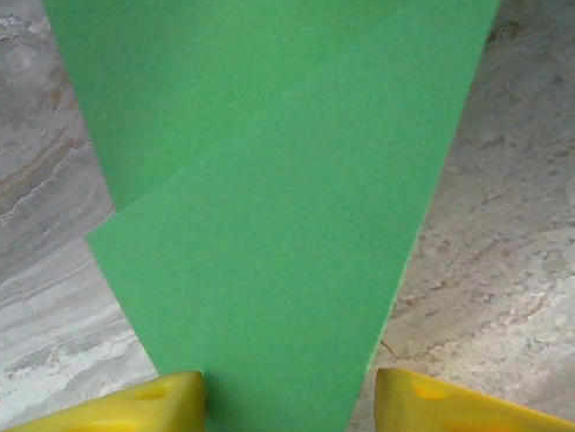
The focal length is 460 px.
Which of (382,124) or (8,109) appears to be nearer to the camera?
(382,124)

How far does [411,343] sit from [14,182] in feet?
0.357

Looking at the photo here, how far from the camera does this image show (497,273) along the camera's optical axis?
0.103m

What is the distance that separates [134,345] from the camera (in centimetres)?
11.4

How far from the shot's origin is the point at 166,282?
0.329 feet

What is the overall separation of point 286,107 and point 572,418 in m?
0.092

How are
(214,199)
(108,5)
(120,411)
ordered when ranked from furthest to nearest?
(108,5), (214,199), (120,411)

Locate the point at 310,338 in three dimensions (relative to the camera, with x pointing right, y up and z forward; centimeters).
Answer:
(0.5, -2.4, 8.9)

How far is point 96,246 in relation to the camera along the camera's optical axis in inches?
4.47

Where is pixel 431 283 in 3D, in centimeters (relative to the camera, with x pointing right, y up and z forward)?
(3.3, -1.6, 10.5)

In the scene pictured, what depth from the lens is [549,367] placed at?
10.1 centimetres

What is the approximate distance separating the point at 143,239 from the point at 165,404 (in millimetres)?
39

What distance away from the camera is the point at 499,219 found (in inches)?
4.09

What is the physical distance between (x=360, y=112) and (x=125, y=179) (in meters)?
0.063

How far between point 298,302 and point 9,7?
0.363ft

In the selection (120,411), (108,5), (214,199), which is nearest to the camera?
(120,411)

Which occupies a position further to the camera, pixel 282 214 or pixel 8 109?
pixel 8 109

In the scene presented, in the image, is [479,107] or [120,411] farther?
[479,107]

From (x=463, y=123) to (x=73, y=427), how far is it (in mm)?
97

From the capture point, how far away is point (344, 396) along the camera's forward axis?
90 mm

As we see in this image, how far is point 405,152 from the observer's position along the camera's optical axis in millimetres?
78

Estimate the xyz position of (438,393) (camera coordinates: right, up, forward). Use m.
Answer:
(0.025, -0.030, 0.077)

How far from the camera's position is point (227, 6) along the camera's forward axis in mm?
106
